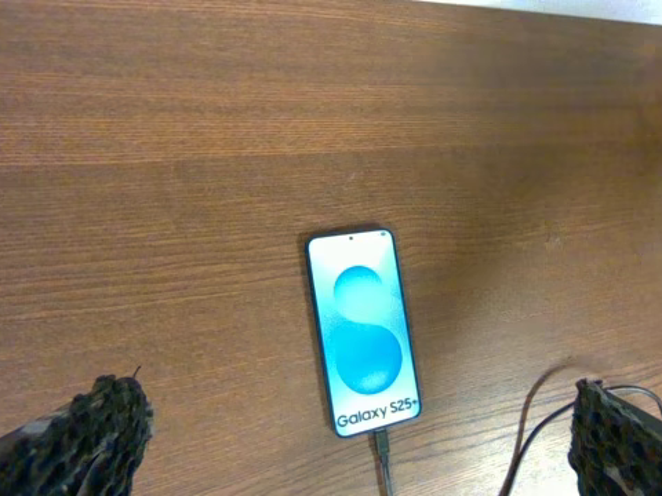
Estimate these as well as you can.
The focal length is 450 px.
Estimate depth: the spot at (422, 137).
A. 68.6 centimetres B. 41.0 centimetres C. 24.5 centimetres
B
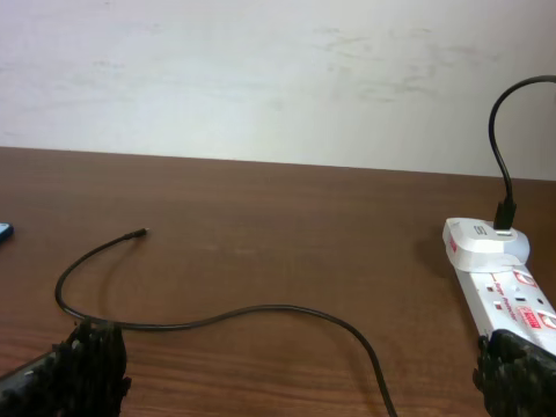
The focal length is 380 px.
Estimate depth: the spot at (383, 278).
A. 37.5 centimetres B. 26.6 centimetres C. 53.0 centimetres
A
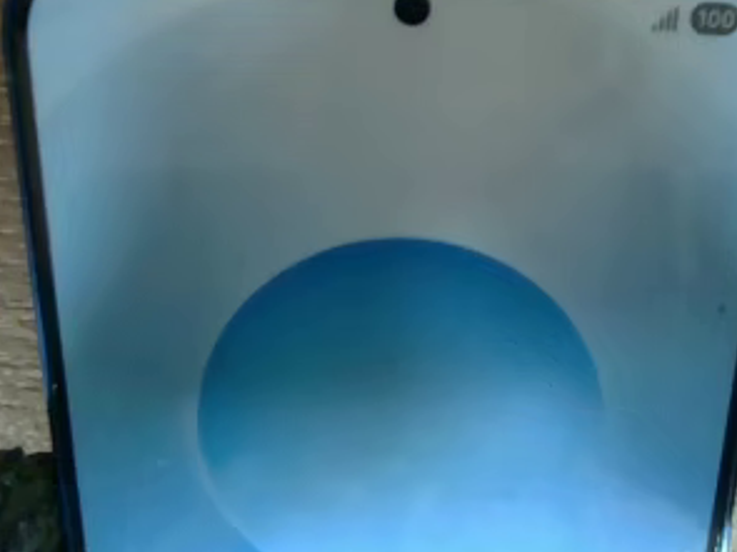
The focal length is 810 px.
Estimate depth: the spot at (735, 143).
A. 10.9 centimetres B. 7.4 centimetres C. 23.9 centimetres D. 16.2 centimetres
B
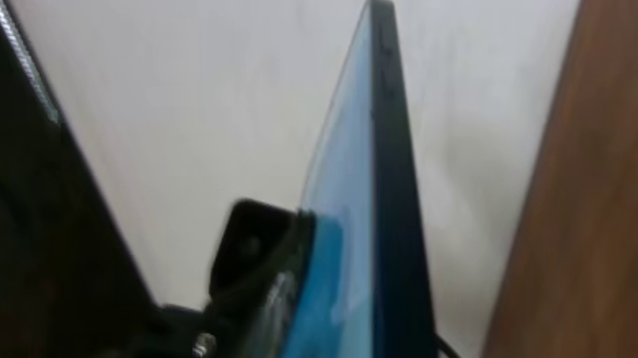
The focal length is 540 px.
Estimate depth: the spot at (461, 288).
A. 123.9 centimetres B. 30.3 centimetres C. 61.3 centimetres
C
